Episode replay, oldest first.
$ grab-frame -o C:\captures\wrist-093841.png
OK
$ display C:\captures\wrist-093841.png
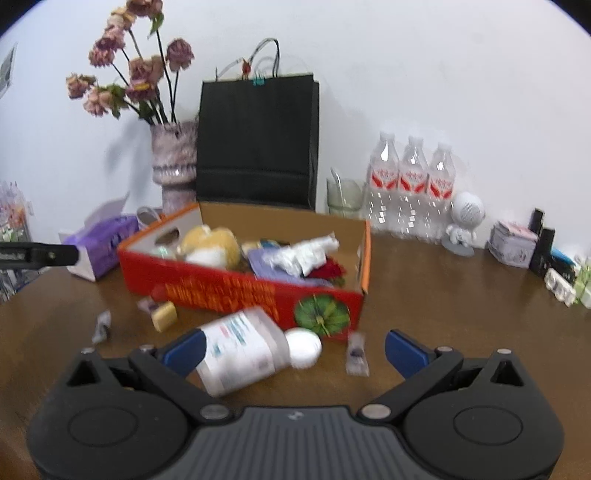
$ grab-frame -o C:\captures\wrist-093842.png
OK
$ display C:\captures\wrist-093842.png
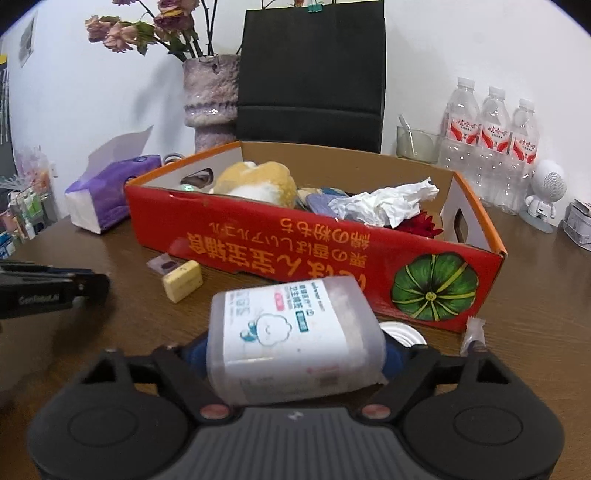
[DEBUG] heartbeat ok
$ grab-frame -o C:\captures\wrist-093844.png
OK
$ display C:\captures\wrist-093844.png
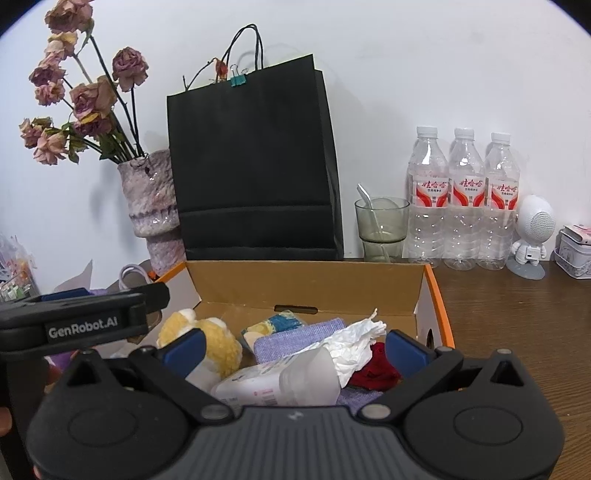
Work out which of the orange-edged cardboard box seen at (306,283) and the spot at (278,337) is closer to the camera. Should be the spot at (278,337).
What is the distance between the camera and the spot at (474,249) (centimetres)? Estimated at 39.1 centimetres.
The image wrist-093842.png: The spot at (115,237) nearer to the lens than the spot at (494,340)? No
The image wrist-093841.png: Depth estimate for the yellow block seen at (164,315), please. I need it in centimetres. Its depth is about 29.5 centimetres.
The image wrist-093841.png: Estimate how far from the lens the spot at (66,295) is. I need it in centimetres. Close to 33.5 centimetres.
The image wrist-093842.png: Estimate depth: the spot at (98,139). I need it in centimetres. Roughly 76.2 centimetres.
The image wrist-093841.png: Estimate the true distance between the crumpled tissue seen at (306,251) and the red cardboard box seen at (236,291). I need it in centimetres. Around 11.9 centimetres, point to point.
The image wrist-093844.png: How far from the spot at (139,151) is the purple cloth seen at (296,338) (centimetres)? Just about 40.3 centimetres.
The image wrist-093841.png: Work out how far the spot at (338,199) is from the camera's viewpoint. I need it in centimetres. Looks like 57.9 centimetres.
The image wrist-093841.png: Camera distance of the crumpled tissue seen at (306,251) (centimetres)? It's roughly 36.9 centimetres from the lens.
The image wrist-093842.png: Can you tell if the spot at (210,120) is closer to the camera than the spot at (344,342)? No
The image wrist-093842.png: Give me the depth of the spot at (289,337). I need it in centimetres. Roughly 10.9 centimetres.
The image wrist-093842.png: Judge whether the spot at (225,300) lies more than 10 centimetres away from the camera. Yes
